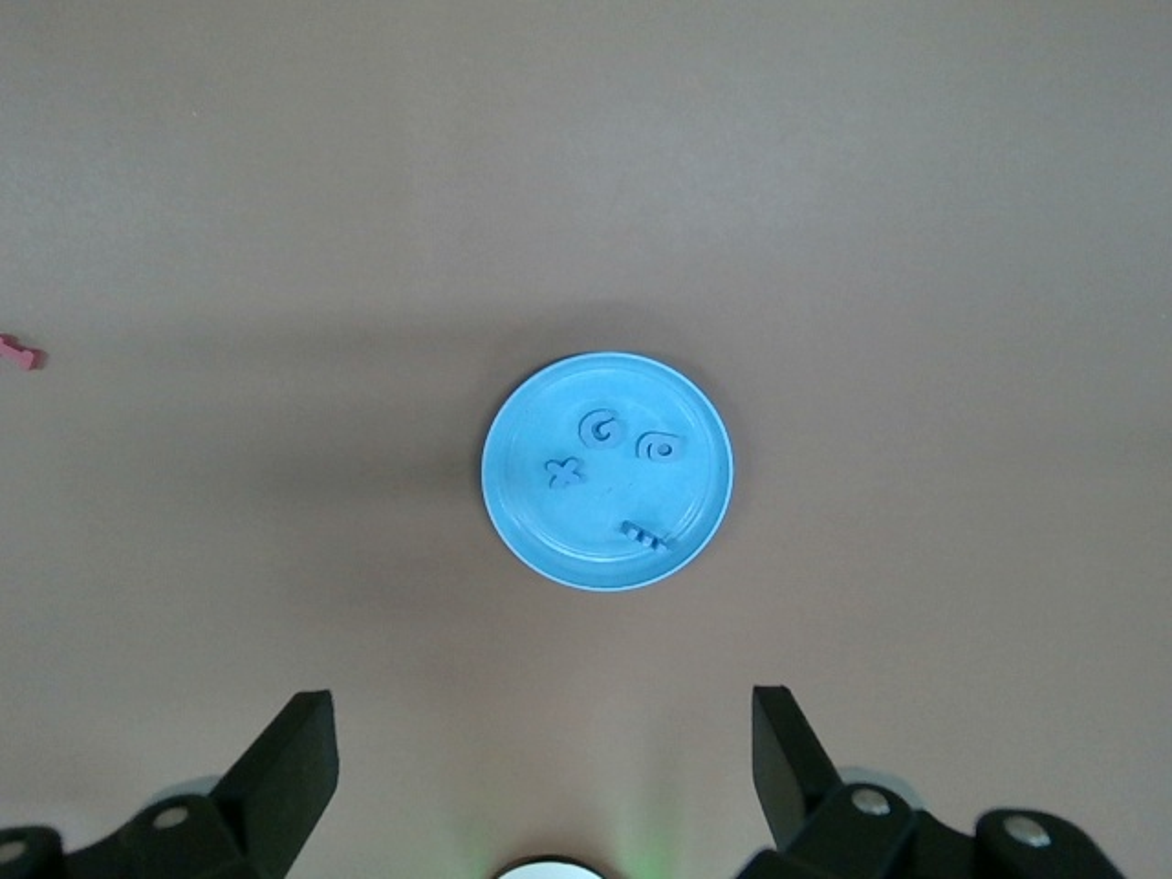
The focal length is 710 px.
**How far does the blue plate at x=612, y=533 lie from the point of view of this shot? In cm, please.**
Approximately 59.0 cm.

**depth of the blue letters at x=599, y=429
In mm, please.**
The depth is 563 mm.

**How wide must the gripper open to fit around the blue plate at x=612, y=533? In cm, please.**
I'd say 19.9 cm.

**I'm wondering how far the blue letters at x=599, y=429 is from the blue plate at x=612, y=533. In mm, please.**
I get 91 mm.

